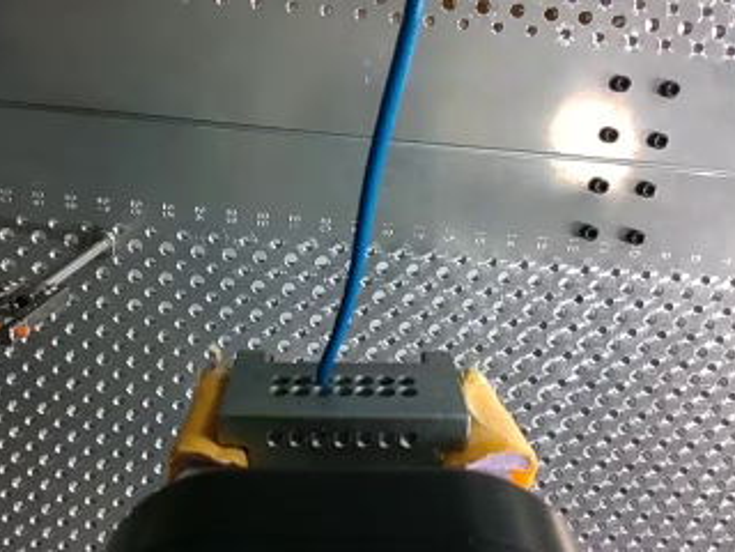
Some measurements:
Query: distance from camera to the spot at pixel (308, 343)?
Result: about 462 millimeters
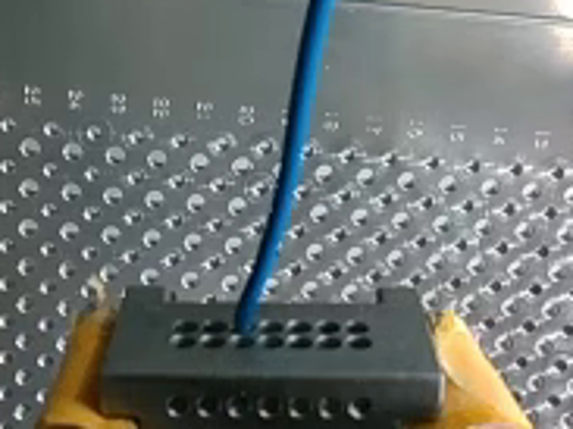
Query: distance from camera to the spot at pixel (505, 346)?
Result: about 482 millimeters
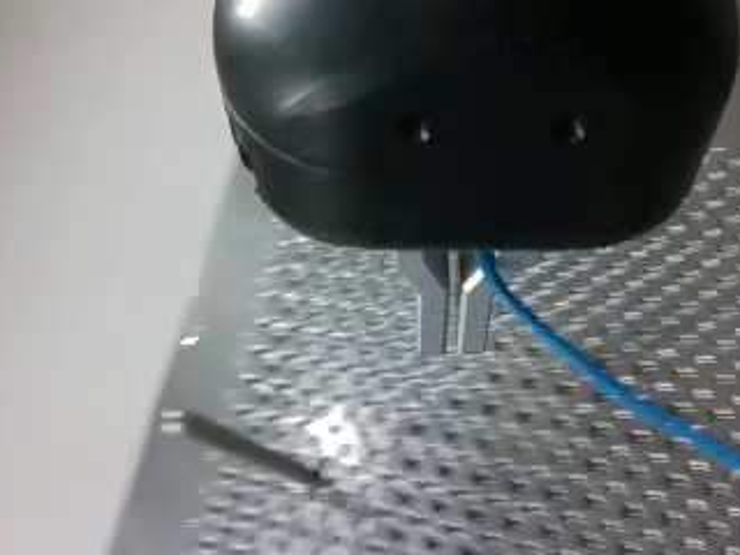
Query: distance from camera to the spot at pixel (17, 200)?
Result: about 555 millimeters
